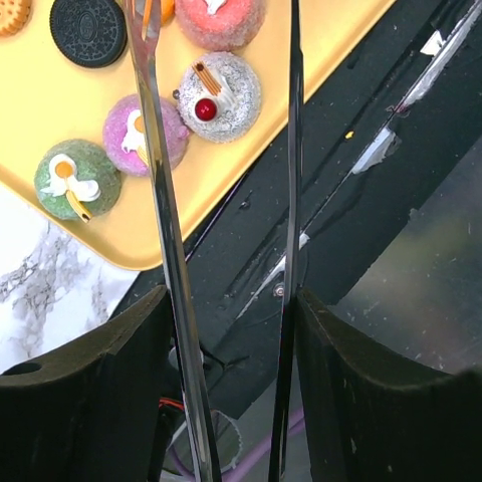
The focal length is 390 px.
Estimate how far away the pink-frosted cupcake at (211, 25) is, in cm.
24.6
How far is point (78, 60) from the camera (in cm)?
24.7
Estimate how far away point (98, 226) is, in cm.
29.9
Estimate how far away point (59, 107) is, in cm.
26.7
